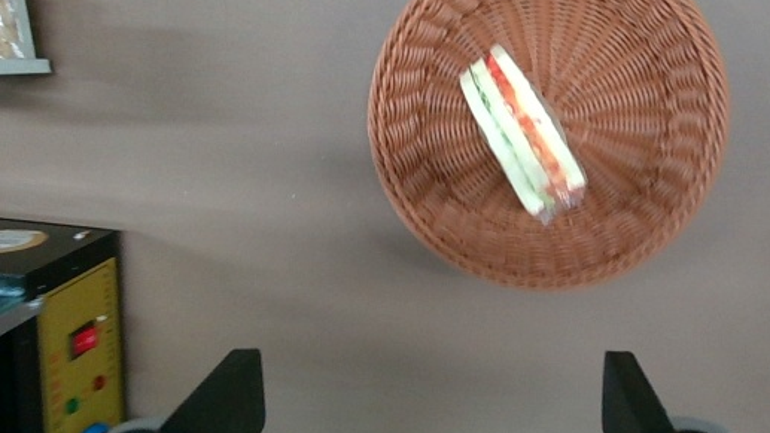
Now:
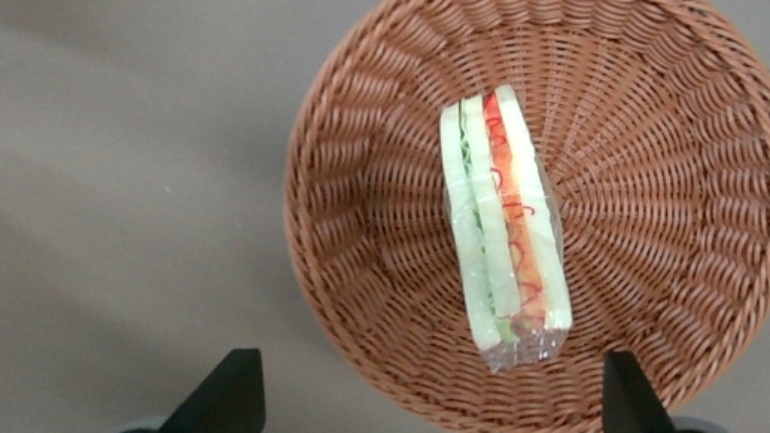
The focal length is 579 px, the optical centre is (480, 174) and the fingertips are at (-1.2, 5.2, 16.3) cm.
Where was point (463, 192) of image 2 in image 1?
[491, 124]
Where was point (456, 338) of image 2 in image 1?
[522, 234]
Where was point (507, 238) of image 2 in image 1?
[528, 143]
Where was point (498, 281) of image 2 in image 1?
[530, 170]
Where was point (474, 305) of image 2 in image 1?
[521, 190]
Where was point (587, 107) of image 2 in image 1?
[557, 41]
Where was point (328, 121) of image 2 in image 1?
[388, 110]
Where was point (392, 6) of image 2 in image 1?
[404, 20]
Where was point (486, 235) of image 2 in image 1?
[514, 145]
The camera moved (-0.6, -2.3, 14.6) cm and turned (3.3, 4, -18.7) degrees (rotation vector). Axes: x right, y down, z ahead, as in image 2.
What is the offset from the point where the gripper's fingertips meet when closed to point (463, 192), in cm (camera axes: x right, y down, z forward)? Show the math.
Match in image 1: (491, 124)
Lens distortion: small
Without the rotation = (491, 124) rotated by (-3.3, -4, 18.7) degrees = (461, 156)
Shift in y = 156 − 192 = -36 px
Pixels from centre = 156 − 174 = -18 px
Depth = (focal length × move down − pixels from centre × move ahead) ÷ shift = (579 × (-2.3) − (-18) × 14.6) ÷ (-36) = (-1331.7 − (-262.8)) ÷ (-36) = -1068.9 ÷ (-36) = 29.7 cm
Right of the camera = (x − centre x) × depth ÷ focal length = (463 − 480) × 29.7 ÷ 579 = -0.9 cm
Down from the camera = (y − centre y) × depth ÷ focal length = (192 − 174) × 29.7 ÷ 579 = 0.9 cm
From the fingertips = (right, down, depth) − fingertips = (-0.9, 0.9, 29.7) − (-1.2, 5.2, 16.3) = (0.3, -4.3, 13.4) cm
Between the fingers? no
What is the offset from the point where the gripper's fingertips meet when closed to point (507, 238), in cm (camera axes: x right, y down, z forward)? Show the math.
Match in image 1: (528, 143)
Lens distortion: small
Without the rotation = (528, 143) rotated by (-3.3, -4, 18.7) degrees = (490, 186)
Shift in y = 186 − 238 = -52 px
Pixels from centre = 186 − 174 = 12 px
Depth = (focal length × move down − pixels from centre × move ahead) ÷ shift = (579 × (-2.3) − 12 × 14.6) ÷ (-52) = (-1331.7 − 175.2) ÷ (-52) = -1506.9 ÷ (-52) = 29.0 cm
Right of the camera = (x − centre x) × depth ÷ focal length = (507 − 480) × 29.0 ÷ 579 = 1.4 cm
Down from the camera = (y − centre y) × depth ÷ focal length = (238 − 174) × 29.0 ÷ 579 = 3.2 cm
From the fingertips = (right, down, depth) − fingertips = (1.4, 3.2, 29.0) − (-1.2, 5.2, 16.3) = (2.6, -2.0, 12.7) cm
Between the fingers? no
